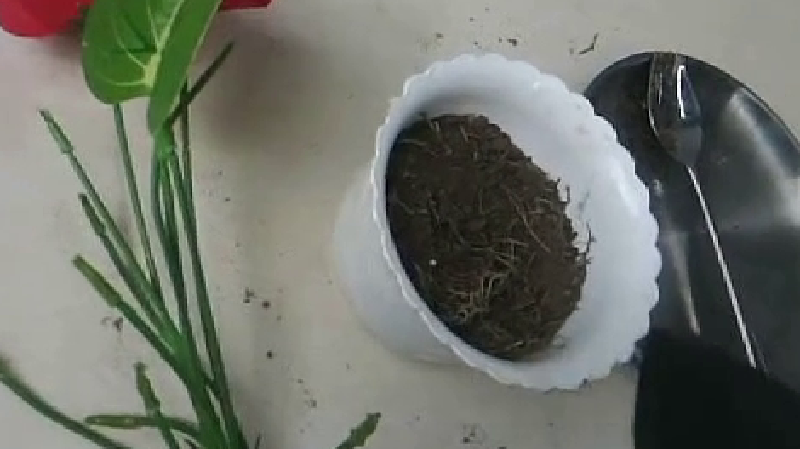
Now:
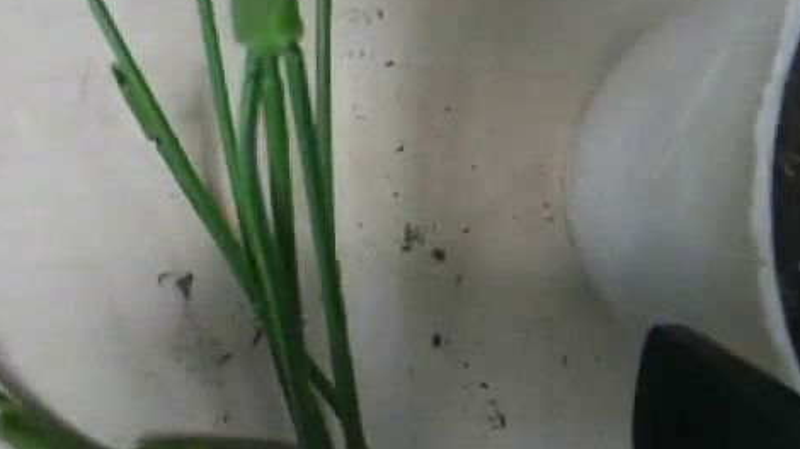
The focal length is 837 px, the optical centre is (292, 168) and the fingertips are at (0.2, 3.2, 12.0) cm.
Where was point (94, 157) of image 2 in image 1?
[66, 254]
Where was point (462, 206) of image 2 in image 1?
[276, 276]
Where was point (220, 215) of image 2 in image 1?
[138, 275]
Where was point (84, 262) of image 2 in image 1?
[60, 311]
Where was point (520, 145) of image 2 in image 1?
[306, 242]
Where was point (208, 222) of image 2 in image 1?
[131, 284]
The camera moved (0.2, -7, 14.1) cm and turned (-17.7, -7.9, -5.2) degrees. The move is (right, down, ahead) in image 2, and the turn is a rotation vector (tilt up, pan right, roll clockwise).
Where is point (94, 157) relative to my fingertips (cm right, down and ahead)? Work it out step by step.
Match in image 1: (66, 254)
Lens distortion: small
With the camera's turn undone = (66, 254) rotated by (17.7, 7.9, 5.2) degrees = (189, -22)
Shift in y = -22 - 157 = -179 px
Pixels from centre = -22 - 168 = -190 px
Depth = (focal length * move down - pixels from centre * move ahead) / shift = (837 * (-7) - (-190) * 14.1) / (-179) = (-5859 - (-2679)) / (-179) = -3180 / (-179) = 17.8 cm
Right of the camera = (x - centre x) * depth / focal length = (94 - 292) * 17.8 / 837 = -4.2 cm
Down from the camera = (y - centre y) * depth / focal length = (157 - 168) * 17.8 / 837 = -0.2 cm
From the fingertips = (right, down, depth) - fingertips = (-4.2, -0.2, 17.8) - (0.2, 3.2, 12.0) = (-4.4, -3.4, 5.8) cm
Is that point where the fingertips would close? no
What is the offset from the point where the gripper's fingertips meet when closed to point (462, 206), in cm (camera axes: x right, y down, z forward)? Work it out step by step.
Match in image 1: (276, 276)
Lens distortion: small
With the camera's turn undone = (276, 276) rotated by (17.7, 7.9, 5.2) degrees = (395, 18)
Shift in y = 18 - 206 = -188 px
Pixels from centre = 18 - 168 = -150 px
Depth = (focal length * move down - pixels from centre * move ahead) / shift = (837 * (-7) - (-150) * 14.1) / (-188) = (-5859 - (-2115)) / (-188) = -3744 / (-188) = 19.9 cm
Right of the camera = (x - centre x) * depth / focal length = (462 - 292) * 19.9 / 837 = 4.0 cm
Down from the camera = (y - centre y) * depth / focal length = (206 - 168) * 19.9 / 837 = 0.9 cm
From the fingertips = (right, down, depth) - fingertips = (4.0, 0.9, 19.9) - (0.2, 3.2, 12.0) = (3.8, -2.3, 7.9) cm
Is that point where the fingertips would close? no
